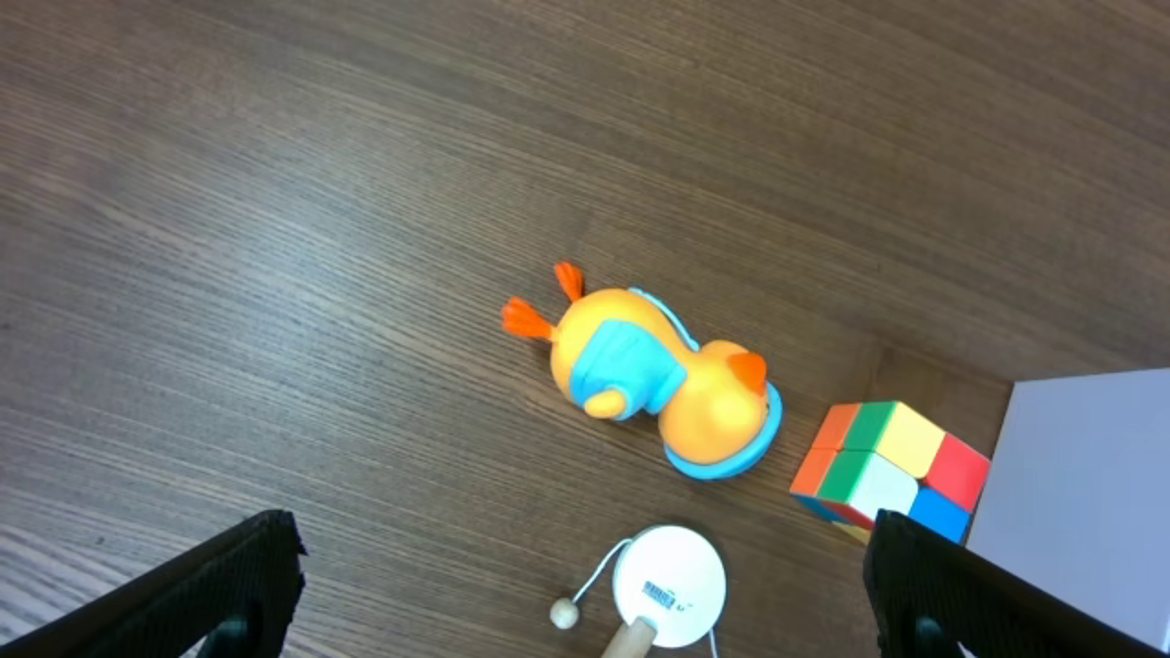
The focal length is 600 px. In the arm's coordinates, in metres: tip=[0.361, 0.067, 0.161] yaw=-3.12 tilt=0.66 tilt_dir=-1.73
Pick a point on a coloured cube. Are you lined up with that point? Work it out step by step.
Coloured cube: pixel (957, 476)
Where the gripper would land if lowered straight down: (527, 480)
Offset right in the picture ≈ 0.173 m
Offset up in the picture ≈ 0.004 m
Picture right, in the arm's axes = (cos(yaw), sin(yaw)) = (cos(-3.12), sin(-3.12)) = (-1.000, -0.022)
Picture up, in the arm's axes = (-sin(yaw), cos(yaw)) = (0.022, -1.000)
Move = offset right · picture right + offset up · picture up = 0.173 · (-1.000, -0.022) + 0.004 · (0.022, -1.000) = (-0.173, -0.008) m
New position = tip + move = (0.361, 0.067) + (-0.173, -0.008) = (0.188, 0.059) m
Distance to move = √((-0.173)² + (-0.008)²) = 0.173 m
Lined up (within 0.02 m)? 0.173 ≥ 0.02, so no
